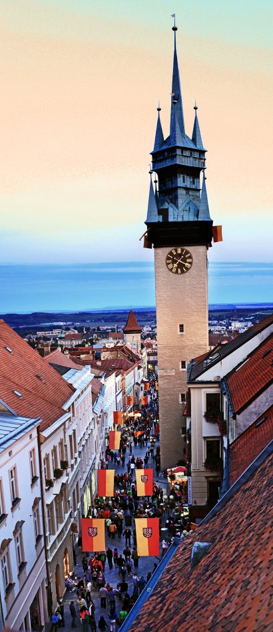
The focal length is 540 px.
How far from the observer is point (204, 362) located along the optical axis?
36.7 metres

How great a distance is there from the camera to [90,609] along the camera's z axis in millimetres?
22141

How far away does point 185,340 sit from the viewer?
46875 mm

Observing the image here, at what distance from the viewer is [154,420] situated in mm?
67812

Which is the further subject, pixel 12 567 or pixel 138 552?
pixel 138 552

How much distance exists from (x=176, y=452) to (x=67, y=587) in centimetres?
2159

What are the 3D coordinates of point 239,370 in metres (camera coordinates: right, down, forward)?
(5.34, 2.82, 27.97)

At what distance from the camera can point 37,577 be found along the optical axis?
21.6 metres

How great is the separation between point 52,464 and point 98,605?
6.43 meters

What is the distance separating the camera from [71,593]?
25.4 metres

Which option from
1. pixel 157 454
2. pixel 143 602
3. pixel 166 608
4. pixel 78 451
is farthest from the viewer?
pixel 157 454

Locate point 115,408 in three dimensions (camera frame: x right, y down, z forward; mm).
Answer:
(-2790, 12265, 71625)

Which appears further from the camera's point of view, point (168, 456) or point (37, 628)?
point (168, 456)

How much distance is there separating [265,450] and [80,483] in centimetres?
2333

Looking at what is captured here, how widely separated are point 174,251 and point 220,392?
1806 cm

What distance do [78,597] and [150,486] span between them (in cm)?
776

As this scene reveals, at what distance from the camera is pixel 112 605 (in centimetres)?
2231

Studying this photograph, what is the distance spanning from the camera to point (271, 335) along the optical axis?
2828 centimetres

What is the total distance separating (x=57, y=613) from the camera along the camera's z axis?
72.6 ft

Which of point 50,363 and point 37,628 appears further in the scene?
point 50,363

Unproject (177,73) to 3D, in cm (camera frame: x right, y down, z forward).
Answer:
(372, -2205, 4894)

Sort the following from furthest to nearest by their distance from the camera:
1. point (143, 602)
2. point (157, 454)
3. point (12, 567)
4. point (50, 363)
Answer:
point (157, 454) > point (50, 363) > point (12, 567) > point (143, 602)

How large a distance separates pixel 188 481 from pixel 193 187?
2612 centimetres
